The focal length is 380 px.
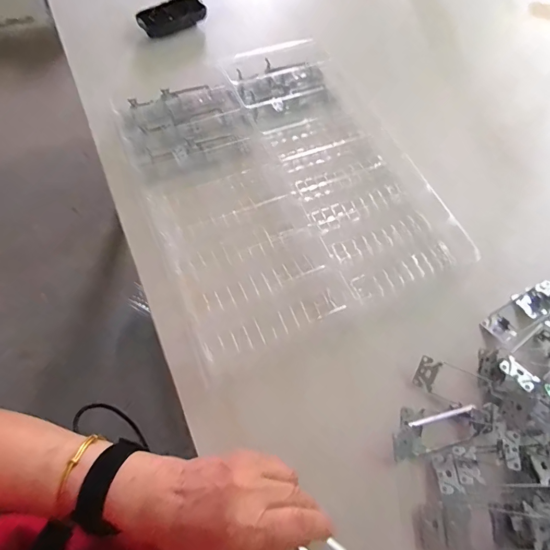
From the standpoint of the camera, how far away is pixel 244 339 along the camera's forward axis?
0.414 metres

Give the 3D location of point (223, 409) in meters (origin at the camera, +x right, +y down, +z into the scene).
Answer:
(-0.054, 0.140, 0.400)

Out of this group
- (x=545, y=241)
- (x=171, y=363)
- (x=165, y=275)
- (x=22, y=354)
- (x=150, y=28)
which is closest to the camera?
(x=171, y=363)

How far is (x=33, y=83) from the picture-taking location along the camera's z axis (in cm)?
168.8

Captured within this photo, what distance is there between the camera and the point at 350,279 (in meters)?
0.445

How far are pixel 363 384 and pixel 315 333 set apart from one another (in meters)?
0.072

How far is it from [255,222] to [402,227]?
0.181m

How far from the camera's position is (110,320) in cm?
120.0

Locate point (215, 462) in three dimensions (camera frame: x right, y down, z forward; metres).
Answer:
(-0.049, 0.153, 0.313)

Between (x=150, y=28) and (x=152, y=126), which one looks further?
(x=150, y=28)

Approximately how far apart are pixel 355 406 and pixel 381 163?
315mm

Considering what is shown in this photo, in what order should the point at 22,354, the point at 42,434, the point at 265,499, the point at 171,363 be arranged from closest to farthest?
the point at 265,499 → the point at 42,434 → the point at 171,363 → the point at 22,354

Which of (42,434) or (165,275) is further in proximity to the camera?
(165,275)

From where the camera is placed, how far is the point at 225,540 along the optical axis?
0.265 m

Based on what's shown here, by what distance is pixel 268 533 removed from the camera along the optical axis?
0.266 m

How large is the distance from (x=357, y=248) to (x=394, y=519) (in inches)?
11.04

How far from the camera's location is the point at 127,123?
522 mm

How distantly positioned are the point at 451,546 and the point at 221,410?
9.35 inches

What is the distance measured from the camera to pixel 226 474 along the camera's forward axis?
0.966 ft

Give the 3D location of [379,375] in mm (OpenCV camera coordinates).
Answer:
(110, 106, 405)

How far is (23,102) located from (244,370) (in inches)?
73.76

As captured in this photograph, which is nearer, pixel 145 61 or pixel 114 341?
pixel 145 61

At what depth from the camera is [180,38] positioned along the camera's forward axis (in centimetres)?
62.9
